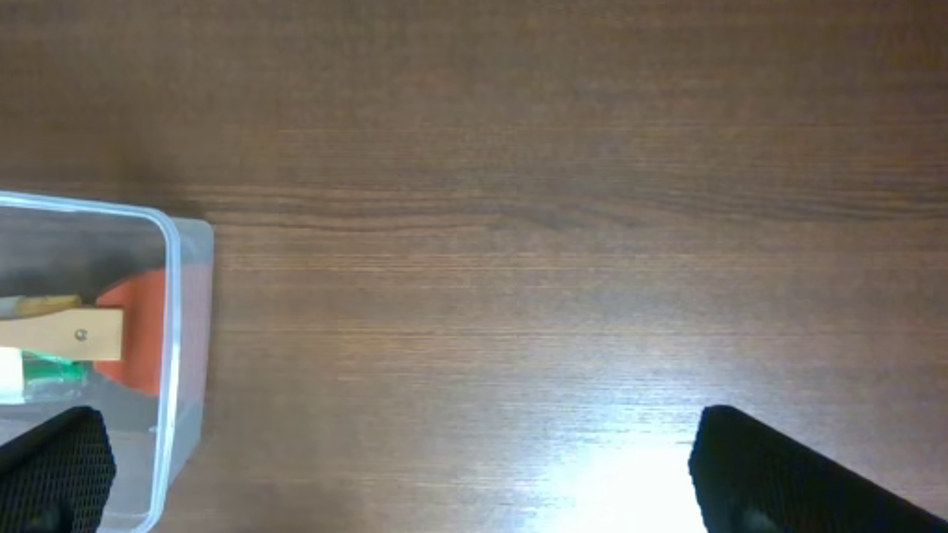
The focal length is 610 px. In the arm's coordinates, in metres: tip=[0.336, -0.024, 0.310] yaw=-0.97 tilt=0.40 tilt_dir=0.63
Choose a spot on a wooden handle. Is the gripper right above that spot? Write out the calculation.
Wooden handle: at (73, 333)
Where the gripper would land: (401, 255)
Error right in the image ≈ -0.211 m
Error up in the image ≈ -0.047 m
Image right, in the arm's axes = (cos(yaw), sin(yaw)) = (cos(-0.97), sin(-0.97)) = (0.565, -0.825)
Image up, in the arm's axes = (-sin(yaw), cos(yaw)) = (0.825, 0.565)
Move = error right × image right + error up × image up = -0.211 × (0.565, -0.825) + (-0.047) × (0.825, 0.565) = (-0.158, 0.148) m
Target = tip + move = (0.336, -0.024) + (-0.158, 0.148) = (0.178, 0.124) m
Length of the move = √((-0.158)² + 0.148²) = 0.216 m
Lined up (within 0.02 m)? 0.216 ≥ 0.02, so no
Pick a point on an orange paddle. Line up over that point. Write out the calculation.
Orange paddle: at (140, 292)
Where the gripper would land: (401, 255)
Error right in the image ≈ -0.173 m
Error up in the image ≈ -0.023 m
Image right, in the arm's axes = (cos(yaw), sin(yaw)) = (cos(-0.97), sin(-0.97)) = (0.565, -0.825)
Image up, in the arm's axes = (-sin(yaw), cos(yaw)) = (0.825, 0.565)
Move = error right × image right + error up × image up = -0.173 × (0.565, -0.825) + (-0.023) × (0.825, 0.565) = (-0.117, 0.130) m
Target = tip + move = (0.336, -0.024) + (-0.117, 0.130) = (0.219, 0.106) m
Length of the move = √((-0.117)² + 0.130²) = 0.175 m
Already lined up (within 0.02 m)? 0.175 ≥ 0.02, so no
